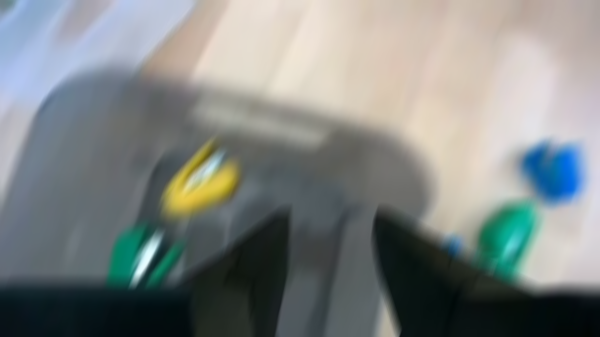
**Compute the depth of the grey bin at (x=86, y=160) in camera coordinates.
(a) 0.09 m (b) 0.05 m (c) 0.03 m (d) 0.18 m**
d

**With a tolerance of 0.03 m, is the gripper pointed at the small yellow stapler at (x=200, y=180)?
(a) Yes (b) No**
b

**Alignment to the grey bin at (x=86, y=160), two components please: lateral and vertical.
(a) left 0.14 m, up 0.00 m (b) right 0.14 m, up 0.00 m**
a

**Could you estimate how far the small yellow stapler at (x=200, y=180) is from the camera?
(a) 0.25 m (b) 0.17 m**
b

